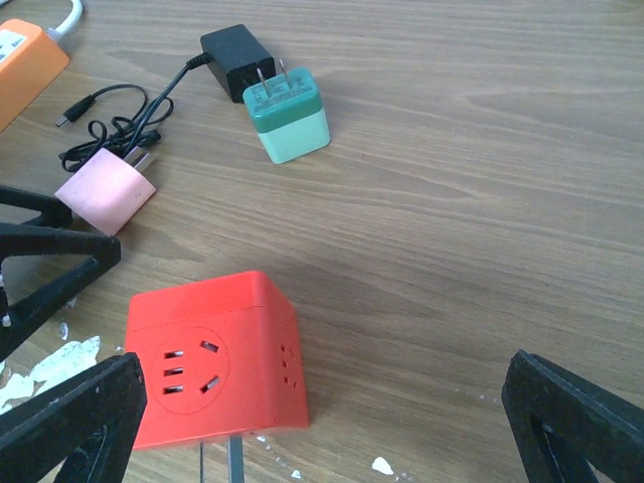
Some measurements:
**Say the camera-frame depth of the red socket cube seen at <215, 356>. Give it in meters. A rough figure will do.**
0.14

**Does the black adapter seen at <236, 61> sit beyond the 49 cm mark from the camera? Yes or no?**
no

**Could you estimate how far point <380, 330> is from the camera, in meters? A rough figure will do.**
0.20

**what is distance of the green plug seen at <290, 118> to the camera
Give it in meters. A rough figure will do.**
0.22

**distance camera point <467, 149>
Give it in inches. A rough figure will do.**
9

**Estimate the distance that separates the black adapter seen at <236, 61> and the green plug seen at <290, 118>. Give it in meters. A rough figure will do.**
0.07

